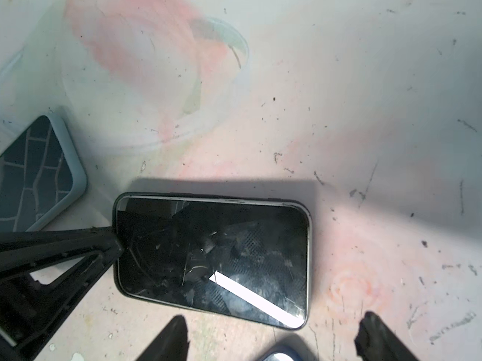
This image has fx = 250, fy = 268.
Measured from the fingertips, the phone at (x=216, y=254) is 8cm away.
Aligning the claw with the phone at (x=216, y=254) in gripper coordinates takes 3cm to the left and 3cm down.
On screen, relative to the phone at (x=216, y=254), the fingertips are lower.
